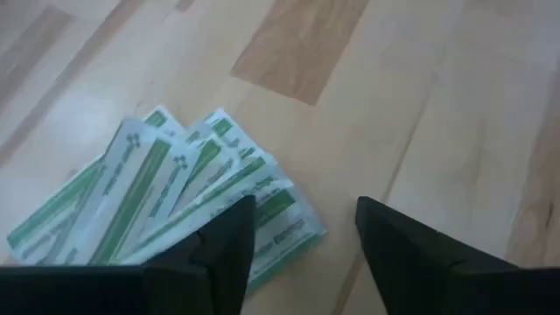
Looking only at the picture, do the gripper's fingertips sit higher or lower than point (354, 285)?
Higher.
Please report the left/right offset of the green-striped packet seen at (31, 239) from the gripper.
Left: 120 millimetres.
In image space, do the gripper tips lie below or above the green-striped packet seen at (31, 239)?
Above.
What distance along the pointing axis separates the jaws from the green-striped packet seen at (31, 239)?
7 millimetres.
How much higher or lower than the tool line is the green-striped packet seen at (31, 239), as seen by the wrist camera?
Down: 21 millimetres.
